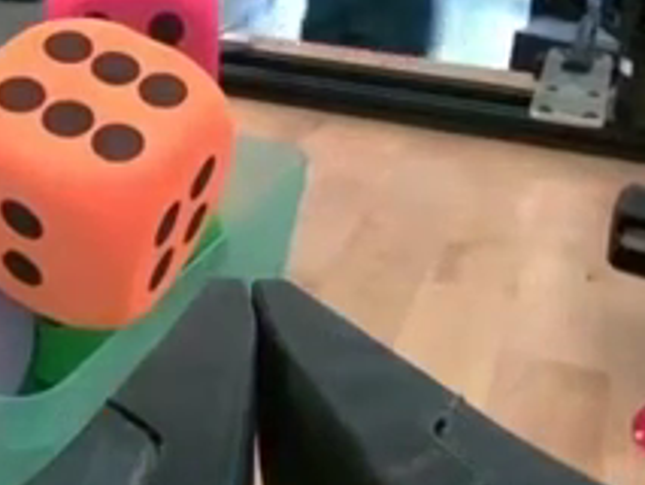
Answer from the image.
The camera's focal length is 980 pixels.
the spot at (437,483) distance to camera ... 6.6 centimeters
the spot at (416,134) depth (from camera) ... 74.6 centimeters
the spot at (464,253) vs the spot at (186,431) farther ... The spot at (464,253)
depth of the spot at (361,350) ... 8.8 centimeters
